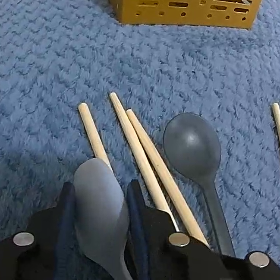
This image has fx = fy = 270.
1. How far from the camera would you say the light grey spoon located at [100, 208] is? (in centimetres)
11.0 cm
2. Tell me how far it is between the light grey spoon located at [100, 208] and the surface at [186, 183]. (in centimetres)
5.5 cm
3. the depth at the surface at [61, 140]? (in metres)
0.149 m
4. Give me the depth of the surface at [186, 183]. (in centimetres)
14.5 cm
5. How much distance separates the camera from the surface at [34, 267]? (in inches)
2.5 in
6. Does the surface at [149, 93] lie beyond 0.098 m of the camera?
yes
